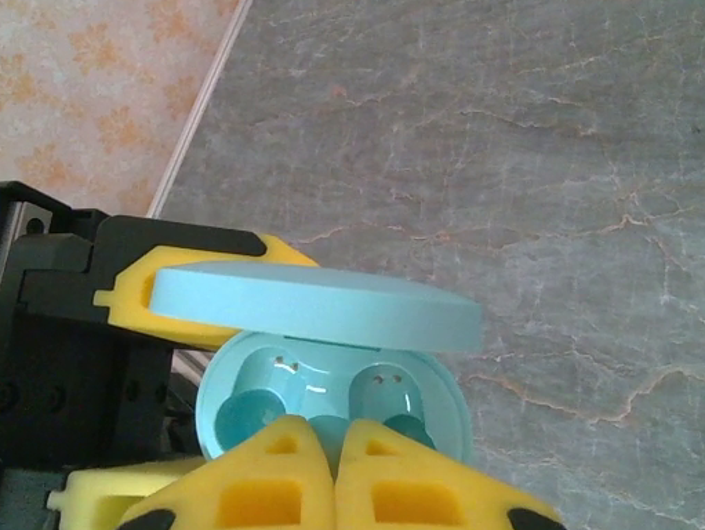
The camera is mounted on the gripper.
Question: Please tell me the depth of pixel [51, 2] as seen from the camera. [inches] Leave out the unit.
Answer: 20.4

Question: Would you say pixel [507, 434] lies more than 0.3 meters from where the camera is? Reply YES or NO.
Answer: YES.

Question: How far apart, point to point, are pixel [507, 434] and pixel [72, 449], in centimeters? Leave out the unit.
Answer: 29.0

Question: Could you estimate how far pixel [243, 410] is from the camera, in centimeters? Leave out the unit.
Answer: 12.1

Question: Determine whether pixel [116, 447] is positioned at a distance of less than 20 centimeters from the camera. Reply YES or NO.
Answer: YES.

